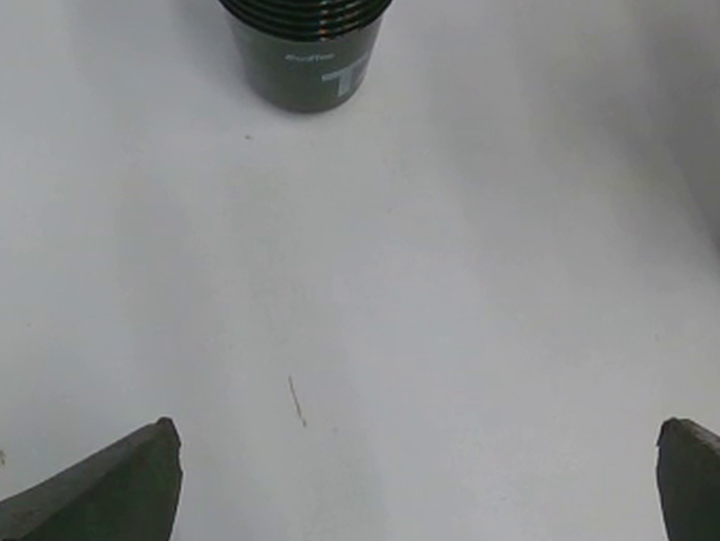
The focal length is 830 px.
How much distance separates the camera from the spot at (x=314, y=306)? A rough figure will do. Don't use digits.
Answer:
four hundred twenty-one millimetres
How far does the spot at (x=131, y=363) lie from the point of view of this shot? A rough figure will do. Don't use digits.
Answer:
four hundred seven millimetres
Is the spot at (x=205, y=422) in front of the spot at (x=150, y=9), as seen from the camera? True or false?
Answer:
true
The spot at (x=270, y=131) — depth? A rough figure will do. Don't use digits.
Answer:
four hundred fifty millimetres
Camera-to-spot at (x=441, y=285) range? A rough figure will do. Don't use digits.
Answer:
four hundred twenty-seven millimetres
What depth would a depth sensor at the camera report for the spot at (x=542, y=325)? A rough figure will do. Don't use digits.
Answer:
four hundred twenty-three millimetres
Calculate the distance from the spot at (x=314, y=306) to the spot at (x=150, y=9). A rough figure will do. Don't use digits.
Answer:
one hundred ninety millimetres
